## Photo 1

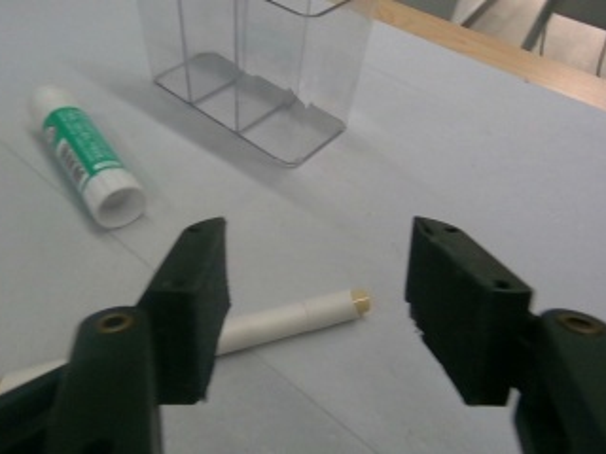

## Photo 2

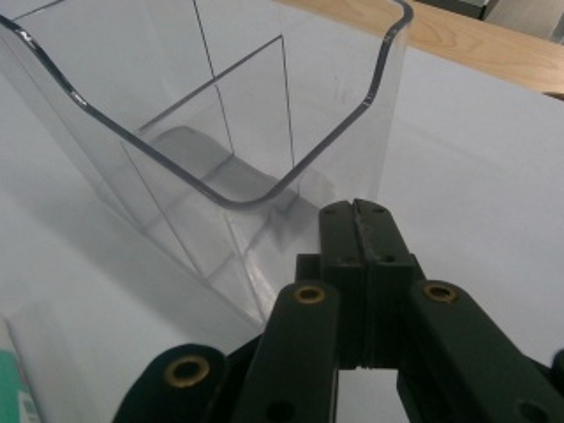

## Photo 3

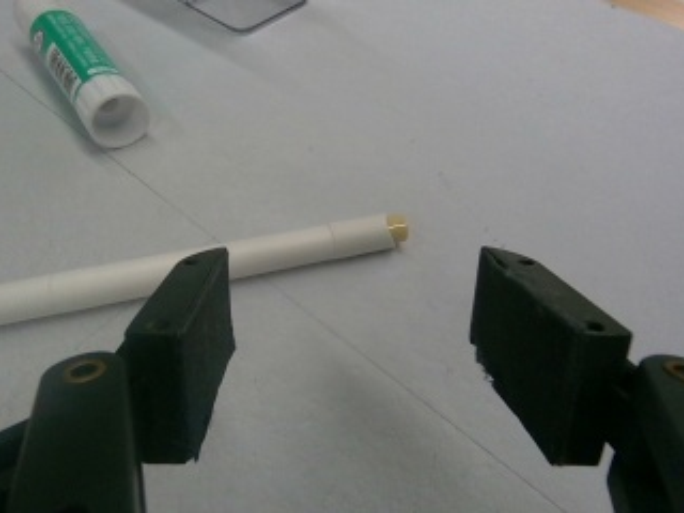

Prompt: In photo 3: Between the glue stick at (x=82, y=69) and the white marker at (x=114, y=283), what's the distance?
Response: 4 inches

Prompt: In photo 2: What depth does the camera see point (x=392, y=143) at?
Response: 8 inches

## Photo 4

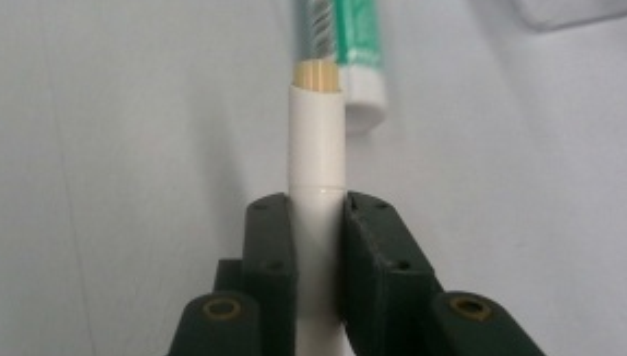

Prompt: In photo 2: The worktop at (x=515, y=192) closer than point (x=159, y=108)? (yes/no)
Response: yes

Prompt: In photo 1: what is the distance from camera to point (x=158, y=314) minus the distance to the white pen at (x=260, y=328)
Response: -4 inches

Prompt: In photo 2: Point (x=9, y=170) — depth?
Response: 8 inches

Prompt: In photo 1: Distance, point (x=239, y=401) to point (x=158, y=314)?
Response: 4 inches

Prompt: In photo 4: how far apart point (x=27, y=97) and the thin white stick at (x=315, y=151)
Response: 5 inches

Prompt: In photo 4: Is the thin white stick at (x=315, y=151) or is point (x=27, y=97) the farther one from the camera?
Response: point (x=27, y=97)

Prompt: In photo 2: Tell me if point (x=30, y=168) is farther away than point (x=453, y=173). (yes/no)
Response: yes

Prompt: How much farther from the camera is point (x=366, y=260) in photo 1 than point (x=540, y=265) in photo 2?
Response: 2 inches

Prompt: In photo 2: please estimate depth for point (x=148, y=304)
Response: 6 inches

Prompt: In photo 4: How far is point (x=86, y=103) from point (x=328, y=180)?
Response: 5 inches

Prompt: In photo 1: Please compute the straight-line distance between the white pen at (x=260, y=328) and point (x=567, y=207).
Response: 8 inches

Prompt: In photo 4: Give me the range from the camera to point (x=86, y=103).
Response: 7 inches

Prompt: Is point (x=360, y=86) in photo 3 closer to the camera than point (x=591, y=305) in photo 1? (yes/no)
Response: no

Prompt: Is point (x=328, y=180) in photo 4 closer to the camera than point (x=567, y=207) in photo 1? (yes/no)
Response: yes

